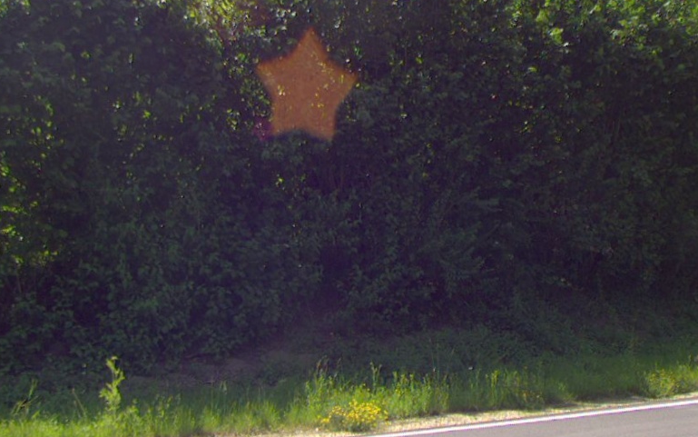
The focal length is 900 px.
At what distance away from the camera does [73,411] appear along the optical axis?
31.0 feet

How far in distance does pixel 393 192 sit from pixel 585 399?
16.7ft

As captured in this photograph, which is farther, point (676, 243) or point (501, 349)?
point (676, 243)

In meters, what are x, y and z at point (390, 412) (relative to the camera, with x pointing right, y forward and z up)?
(0.46, 10.13, -2.10)

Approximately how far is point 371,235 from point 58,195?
5.19 meters

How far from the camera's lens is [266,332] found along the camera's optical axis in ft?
44.3

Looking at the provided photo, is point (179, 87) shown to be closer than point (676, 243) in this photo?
Yes

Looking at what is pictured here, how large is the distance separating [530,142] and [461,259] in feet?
9.09

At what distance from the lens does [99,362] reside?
12.0 m

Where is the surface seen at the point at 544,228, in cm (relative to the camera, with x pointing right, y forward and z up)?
(381, 1797, -20)

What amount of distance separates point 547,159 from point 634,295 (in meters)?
4.04

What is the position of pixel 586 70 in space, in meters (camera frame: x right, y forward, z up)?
(4.48, 17.54, 2.68)

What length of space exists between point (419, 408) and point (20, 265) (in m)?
5.99

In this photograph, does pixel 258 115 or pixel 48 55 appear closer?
pixel 48 55

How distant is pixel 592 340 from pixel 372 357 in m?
4.90

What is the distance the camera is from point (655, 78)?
18105mm

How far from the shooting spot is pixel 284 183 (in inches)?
570

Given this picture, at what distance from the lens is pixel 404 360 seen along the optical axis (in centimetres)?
1310

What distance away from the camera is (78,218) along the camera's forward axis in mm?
13812

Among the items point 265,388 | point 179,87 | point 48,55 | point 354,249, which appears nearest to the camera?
point 265,388

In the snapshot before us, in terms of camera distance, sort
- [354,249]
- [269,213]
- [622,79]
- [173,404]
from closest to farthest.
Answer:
[173,404], [269,213], [354,249], [622,79]

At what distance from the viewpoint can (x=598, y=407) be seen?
33.2ft

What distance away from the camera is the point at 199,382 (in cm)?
1182
